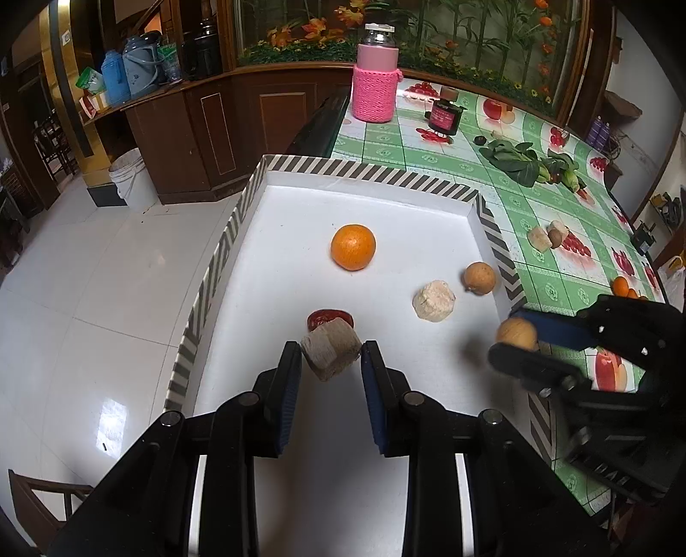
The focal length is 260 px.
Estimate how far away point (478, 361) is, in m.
0.166
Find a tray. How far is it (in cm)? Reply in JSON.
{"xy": [332, 495], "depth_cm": 11.4}
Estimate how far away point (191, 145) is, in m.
1.103
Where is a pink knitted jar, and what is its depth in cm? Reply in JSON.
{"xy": [372, 88], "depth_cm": 34.5}
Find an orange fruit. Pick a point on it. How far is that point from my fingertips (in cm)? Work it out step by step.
Where the fingertips would meet: pixel (329, 349), depth: about 13.1 cm
Orange fruit: pixel (353, 244), depth: about 18.4 cm
Ahead = object depth - fingertip depth = 18.4 - 13.1 = 5.3 cm
Right of the fingertips: about 1.7 cm
Down from the fingertips: about -6.0 cm
Distance = sqrt(ahead^2 + right^2 + down^2) = sqrt(5.3^2 + 1.7^2 + (-6.0)^2) = 8.2 cm
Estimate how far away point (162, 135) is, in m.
1.030
